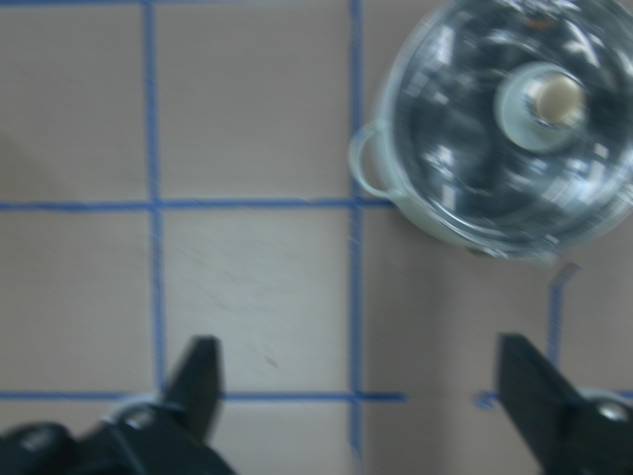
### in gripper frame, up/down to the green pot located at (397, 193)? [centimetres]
2.2 cm up relative to the gripper axis.

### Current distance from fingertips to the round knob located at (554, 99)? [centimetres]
Around 28.1 cm to the round knob located at (554, 99).

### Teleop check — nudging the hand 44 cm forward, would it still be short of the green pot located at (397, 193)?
no

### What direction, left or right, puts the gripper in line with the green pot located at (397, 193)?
Right.

